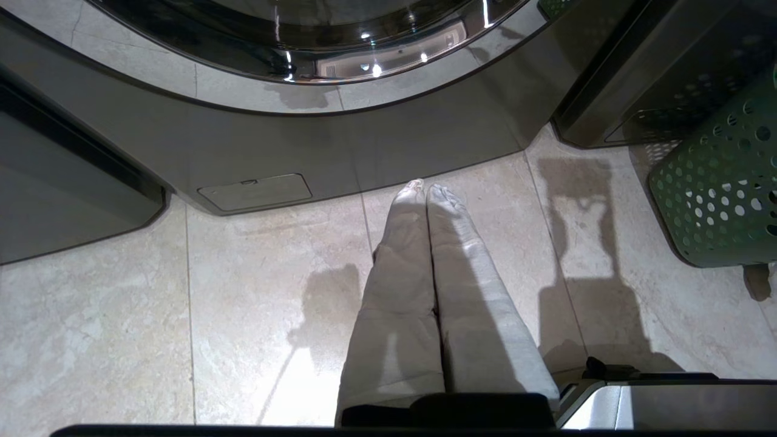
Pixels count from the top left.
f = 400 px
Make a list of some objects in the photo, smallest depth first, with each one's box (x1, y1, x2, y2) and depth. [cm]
- gray washing machine: [0, 0, 638, 215]; 45.3 cm
- gray washing machine: [0, 77, 166, 264]; 54.7 cm
- gray washing machine: [554, 0, 777, 148]; 54.9 cm
- green plastic laundry basket: [649, 65, 777, 267]; 60.1 cm

